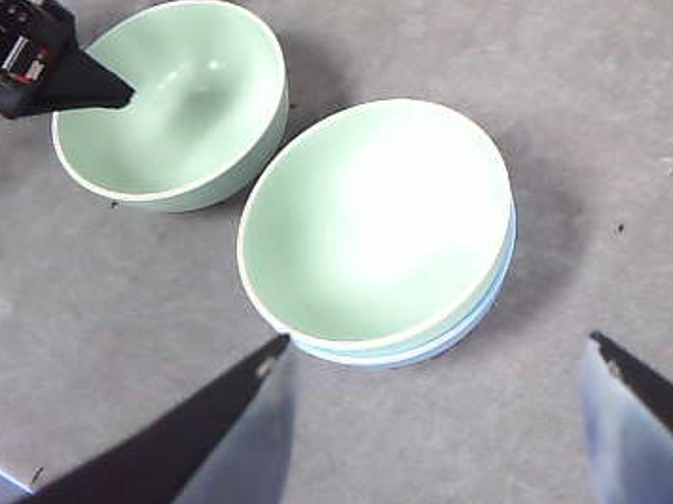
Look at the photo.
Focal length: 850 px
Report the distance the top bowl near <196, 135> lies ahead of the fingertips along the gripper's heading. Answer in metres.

0.383

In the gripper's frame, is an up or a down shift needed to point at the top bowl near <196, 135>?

down

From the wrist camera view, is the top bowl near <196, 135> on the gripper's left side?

yes

